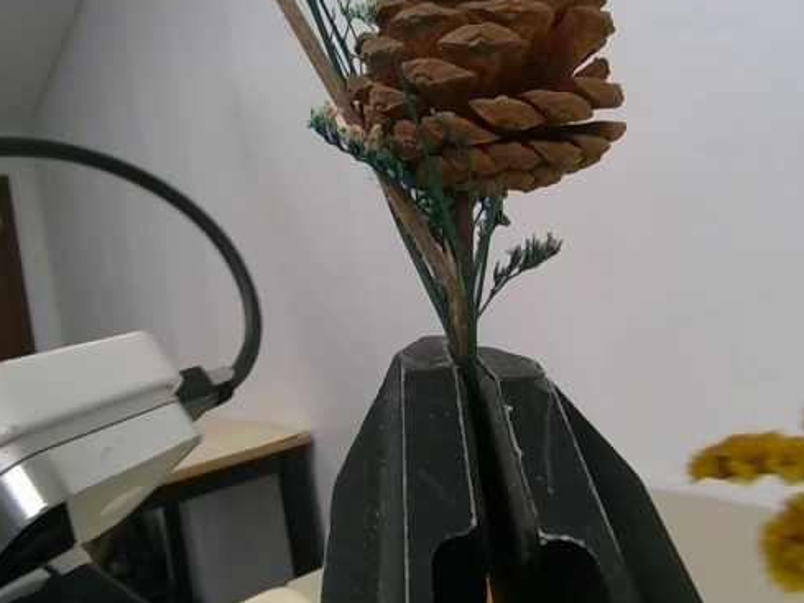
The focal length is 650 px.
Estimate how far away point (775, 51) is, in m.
0.596
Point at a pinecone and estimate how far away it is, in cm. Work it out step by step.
Pixel: (490, 22)
Endpoints: (357, 50), (599, 50)
Size in the image = 599 - 357 = 242 px
Physical size ≈ 3.5 cm
Depth = focal length * physical size / size in the image = 650 * 3.5 / 242 = 9.4 cm
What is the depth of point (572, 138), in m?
0.096
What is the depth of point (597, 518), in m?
0.062
